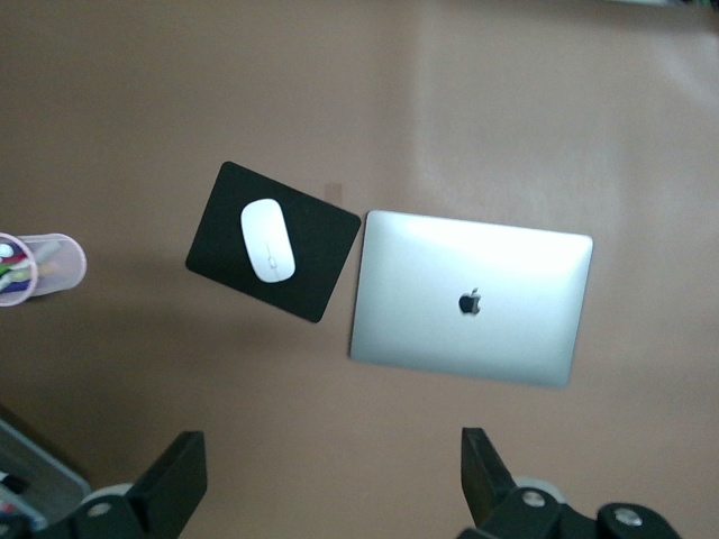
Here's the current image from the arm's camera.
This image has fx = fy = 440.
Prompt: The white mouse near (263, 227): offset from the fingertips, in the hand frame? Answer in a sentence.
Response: Reaching the white mouse near (263, 227) means the fingers travel 0.122 meters left, 0.088 meters up and 0.421 meters forward.

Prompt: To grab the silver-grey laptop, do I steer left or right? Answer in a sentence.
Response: For alignment with the silver-grey laptop, the direction of travel is right.

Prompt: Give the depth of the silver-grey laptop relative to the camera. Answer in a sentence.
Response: From where the picture was taken, the silver-grey laptop is about 0.587 meters away.

